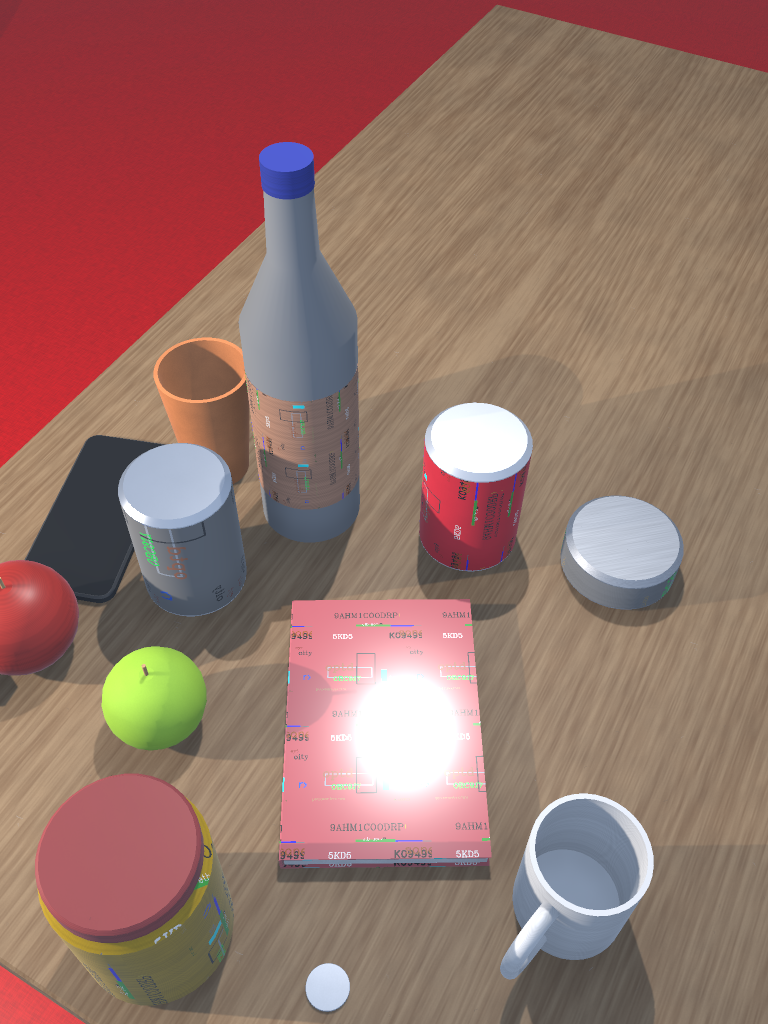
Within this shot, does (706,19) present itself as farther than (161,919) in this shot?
Yes

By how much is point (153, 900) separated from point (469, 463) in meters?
0.33

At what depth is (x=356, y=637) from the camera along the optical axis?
685 mm

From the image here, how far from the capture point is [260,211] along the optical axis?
7.040ft

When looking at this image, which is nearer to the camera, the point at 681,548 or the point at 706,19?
the point at 681,548

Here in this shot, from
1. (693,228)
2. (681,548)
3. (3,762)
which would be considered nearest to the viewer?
(3,762)

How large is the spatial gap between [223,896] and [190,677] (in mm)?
141

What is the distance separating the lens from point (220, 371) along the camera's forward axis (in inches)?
29.98

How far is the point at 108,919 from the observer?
459mm

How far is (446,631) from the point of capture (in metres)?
0.69

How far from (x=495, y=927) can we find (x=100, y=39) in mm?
2669

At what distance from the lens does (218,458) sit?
0.66 meters

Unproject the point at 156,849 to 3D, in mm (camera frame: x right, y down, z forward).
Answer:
(-110, 164, 480)

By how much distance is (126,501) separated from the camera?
63.7 centimetres

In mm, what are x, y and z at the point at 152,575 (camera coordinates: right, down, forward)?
(-159, 44, 678)

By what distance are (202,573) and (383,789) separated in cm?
18.8

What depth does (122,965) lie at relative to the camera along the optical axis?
0.48 meters
